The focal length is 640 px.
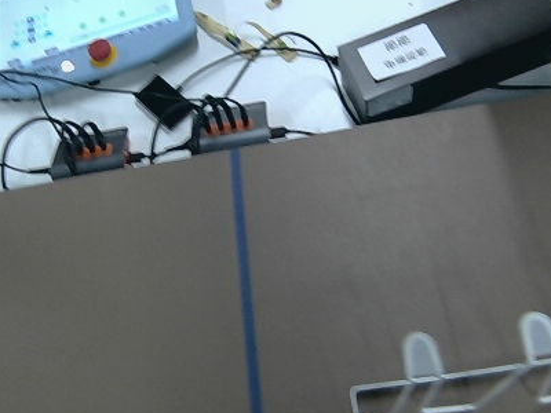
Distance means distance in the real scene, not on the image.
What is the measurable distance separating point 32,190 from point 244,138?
0.235 m

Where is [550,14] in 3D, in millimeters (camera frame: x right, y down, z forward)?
(288, -202, 681)

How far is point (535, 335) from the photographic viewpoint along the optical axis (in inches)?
14.54

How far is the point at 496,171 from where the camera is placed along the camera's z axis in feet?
1.910

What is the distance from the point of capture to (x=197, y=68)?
2.665 ft

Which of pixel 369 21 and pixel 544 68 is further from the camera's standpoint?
pixel 369 21

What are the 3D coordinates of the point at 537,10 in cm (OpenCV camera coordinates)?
(27.7, -20.8, 68.6)

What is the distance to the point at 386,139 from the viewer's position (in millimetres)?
612

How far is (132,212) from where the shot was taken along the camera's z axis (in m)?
0.623

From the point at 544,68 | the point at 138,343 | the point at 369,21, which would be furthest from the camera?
the point at 369,21

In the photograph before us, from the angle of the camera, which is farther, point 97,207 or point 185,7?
point 185,7

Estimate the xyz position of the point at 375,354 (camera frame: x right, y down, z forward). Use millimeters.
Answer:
(82, 122, 532)

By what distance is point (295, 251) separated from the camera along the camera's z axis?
0.580 metres

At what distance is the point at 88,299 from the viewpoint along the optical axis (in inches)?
23.34

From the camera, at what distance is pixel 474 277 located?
0.547 metres

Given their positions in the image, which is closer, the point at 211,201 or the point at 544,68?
the point at 211,201

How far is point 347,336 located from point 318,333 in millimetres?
24

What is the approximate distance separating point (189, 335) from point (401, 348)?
183 millimetres

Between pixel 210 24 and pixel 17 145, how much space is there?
11.67 inches

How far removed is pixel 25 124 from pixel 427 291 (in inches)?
19.89

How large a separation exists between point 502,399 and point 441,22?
0.404 m

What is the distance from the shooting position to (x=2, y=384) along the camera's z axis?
22.48 inches

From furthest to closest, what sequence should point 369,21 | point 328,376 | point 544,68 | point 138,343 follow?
point 369,21 > point 544,68 > point 138,343 > point 328,376
